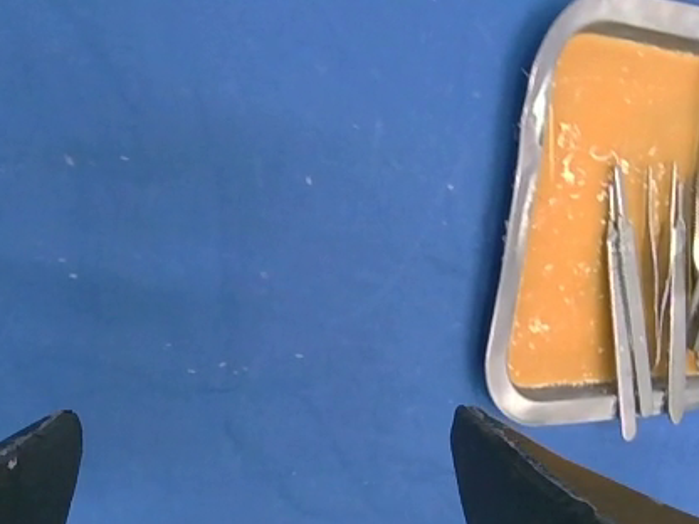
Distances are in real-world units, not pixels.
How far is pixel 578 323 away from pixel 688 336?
0.069 m

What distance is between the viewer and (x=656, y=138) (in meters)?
0.313

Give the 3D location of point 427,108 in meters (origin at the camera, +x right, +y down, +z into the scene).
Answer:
(0.030, -0.060, 0.266)

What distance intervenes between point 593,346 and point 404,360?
0.103 m

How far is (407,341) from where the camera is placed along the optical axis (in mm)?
281

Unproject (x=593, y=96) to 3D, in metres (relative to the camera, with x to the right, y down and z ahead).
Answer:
(0.104, -0.070, 0.293)

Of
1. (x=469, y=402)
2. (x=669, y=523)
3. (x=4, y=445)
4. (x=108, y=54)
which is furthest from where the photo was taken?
(x=469, y=402)

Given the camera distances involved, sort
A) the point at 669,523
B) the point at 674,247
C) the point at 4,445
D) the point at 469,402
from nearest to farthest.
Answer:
the point at 669,523, the point at 4,445, the point at 469,402, the point at 674,247

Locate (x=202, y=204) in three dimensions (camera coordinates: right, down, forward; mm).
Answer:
(-53, -21, 235)

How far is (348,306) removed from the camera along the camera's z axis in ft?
0.874

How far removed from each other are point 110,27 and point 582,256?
0.724 feet

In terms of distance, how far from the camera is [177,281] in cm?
23.6

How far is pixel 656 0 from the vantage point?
0.944ft

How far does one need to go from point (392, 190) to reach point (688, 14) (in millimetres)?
152

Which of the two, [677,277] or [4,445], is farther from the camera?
[677,277]

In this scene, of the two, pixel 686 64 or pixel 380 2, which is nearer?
pixel 380 2

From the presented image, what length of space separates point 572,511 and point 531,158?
209 millimetres

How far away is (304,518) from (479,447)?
0.173 metres

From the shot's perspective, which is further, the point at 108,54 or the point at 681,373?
the point at 681,373

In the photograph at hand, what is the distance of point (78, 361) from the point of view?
0.740ft

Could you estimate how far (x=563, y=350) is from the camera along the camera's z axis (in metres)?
0.315

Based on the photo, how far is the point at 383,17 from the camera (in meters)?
0.252

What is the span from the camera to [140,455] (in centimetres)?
24.1
